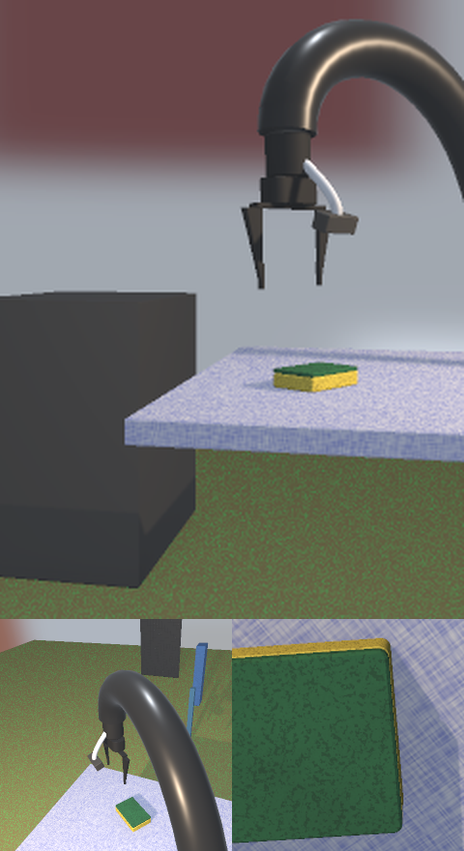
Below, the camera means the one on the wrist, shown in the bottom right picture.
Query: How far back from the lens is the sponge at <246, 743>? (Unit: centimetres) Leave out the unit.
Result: 20.1
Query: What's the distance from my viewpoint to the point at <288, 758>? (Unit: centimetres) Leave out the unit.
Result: 20.2
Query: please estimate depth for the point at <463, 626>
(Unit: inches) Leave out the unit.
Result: 8.0
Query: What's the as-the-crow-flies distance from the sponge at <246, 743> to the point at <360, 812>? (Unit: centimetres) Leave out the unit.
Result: 4.7
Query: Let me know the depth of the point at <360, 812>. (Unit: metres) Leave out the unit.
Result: 0.206
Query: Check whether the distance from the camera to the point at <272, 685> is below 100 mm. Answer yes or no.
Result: no
